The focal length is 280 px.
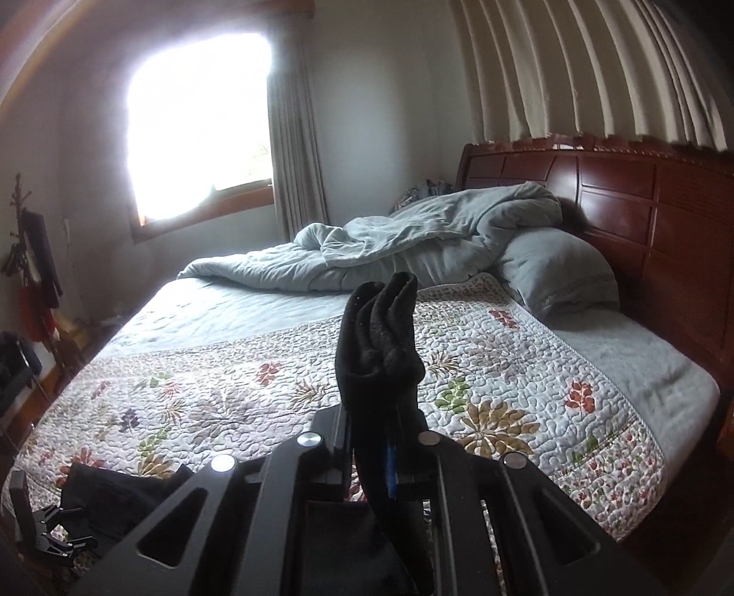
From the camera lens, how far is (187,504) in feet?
0.158

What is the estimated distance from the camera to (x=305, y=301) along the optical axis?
103.4 cm

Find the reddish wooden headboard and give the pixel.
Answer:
(620,193)

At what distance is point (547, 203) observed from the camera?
822 millimetres

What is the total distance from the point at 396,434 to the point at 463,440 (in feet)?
1.184

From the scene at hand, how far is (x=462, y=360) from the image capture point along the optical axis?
564 millimetres

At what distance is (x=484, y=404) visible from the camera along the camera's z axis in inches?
17.26

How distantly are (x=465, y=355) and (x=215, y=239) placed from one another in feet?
6.904

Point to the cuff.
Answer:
(381, 330)

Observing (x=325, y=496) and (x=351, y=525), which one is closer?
(x=325, y=496)

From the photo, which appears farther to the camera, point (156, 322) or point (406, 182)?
point (406, 182)

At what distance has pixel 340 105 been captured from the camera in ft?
5.670

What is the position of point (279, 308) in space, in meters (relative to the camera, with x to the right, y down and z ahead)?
(-0.322, -0.017, 1.009)

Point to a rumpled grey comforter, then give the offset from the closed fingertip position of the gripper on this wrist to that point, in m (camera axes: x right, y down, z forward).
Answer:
[390, 248], offset (0.076, -0.249, 0.783)

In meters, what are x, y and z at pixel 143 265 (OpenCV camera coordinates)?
(-1.948, -0.417, 1.870)

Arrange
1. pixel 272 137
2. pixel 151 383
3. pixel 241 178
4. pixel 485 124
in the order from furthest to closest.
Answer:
pixel 241 178 > pixel 272 137 > pixel 485 124 > pixel 151 383

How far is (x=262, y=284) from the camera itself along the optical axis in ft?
3.939

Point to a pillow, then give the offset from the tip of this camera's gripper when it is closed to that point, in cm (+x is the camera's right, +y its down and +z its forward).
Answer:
(560,271), offset (52.5, -15.0, 50.3)

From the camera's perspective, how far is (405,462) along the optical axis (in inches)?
2.89

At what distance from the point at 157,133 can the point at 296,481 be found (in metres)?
2.810

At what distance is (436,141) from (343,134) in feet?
2.582
